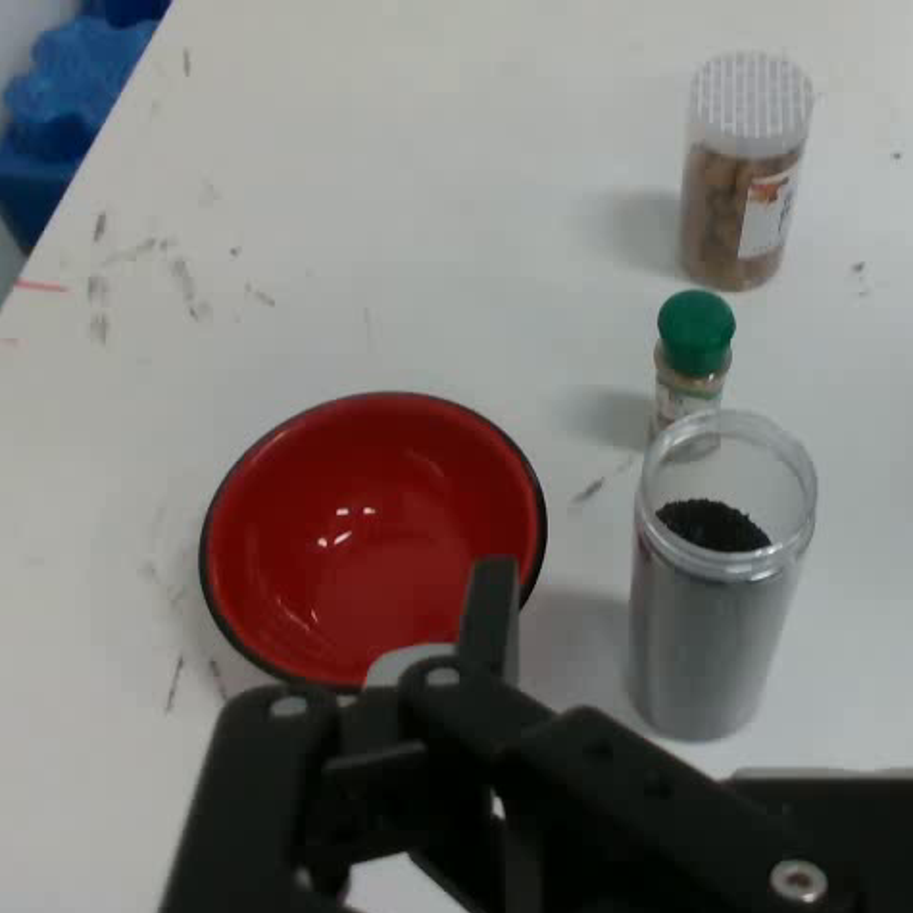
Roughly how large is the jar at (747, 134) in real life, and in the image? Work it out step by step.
Actual size ≈ 12.9 cm
Edges: (736, 288), (754, 52)
Size in the image = √((754 − 736)² + (288 − 52)²) = 237 px
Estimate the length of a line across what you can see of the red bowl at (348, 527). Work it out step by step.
Actual size ≈ 15.4 cm
Edges: (209, 609), (522, 456)
Size in the image = √((522 − 209)² + (609 − 456)²) = 348 px
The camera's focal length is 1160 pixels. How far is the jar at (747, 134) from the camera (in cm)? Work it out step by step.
Distance = focal length × actual size ÷ size in the image = 1160 × 12.9 ÷ 237 = 63.1 cm
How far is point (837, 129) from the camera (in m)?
0.75
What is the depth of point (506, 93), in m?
0.77
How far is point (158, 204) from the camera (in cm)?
72.2
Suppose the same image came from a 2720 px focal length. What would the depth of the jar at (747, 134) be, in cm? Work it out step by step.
Distance = focal length × actual size ÷ size in the image = 2720 × 12.9 ÷ 237 = 148.1 cm
